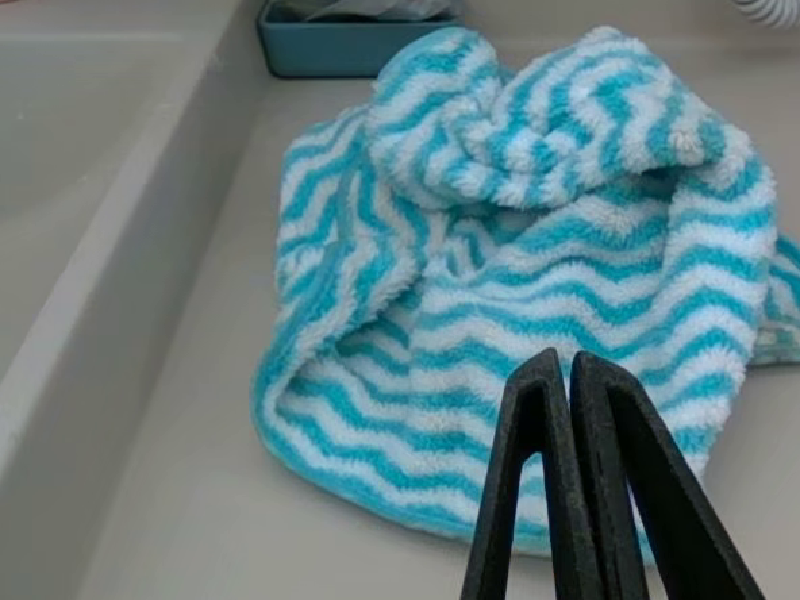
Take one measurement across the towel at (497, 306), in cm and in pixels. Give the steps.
True span ~ 19.1 cm
Edges: (298, 473), (722, 119)
Span in the image = sqrt((722 - 298)**2 + (473 - 119)**2) = 552 px
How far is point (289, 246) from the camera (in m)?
0.374
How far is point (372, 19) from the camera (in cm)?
47.3
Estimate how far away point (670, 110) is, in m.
0.308
